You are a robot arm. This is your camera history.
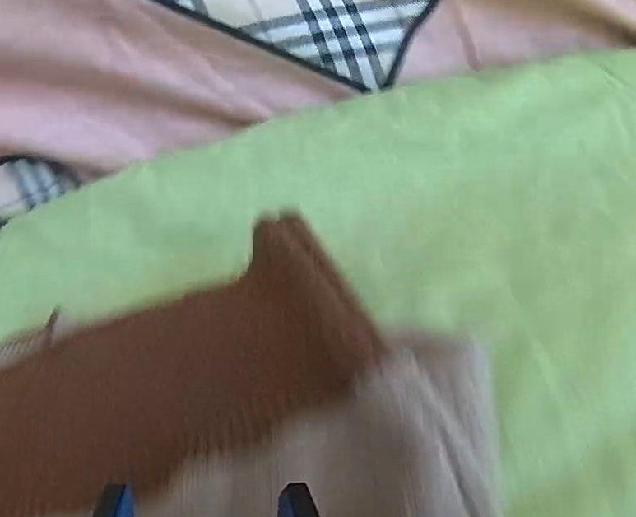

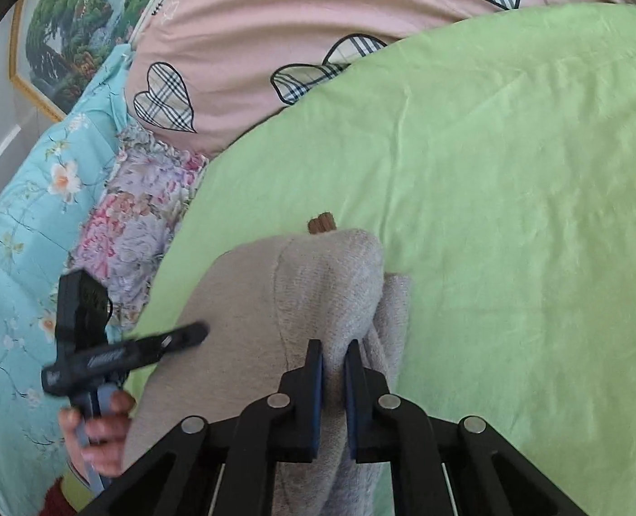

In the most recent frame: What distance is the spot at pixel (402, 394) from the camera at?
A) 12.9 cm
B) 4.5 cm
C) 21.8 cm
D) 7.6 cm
A
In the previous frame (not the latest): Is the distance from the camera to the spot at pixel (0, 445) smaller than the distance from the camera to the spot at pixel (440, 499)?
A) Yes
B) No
B
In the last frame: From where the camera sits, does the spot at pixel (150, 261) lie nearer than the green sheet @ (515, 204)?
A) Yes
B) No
B
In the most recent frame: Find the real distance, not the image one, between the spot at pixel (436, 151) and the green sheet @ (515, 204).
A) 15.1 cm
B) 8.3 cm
B
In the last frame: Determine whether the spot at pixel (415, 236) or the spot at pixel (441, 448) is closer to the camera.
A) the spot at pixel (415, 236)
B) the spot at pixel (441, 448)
B
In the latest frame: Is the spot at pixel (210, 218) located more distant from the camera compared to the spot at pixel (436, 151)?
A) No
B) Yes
B
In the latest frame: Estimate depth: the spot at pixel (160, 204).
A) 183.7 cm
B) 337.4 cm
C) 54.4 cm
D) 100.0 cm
C
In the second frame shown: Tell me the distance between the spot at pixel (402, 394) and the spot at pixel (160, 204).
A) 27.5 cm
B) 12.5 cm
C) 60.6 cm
C
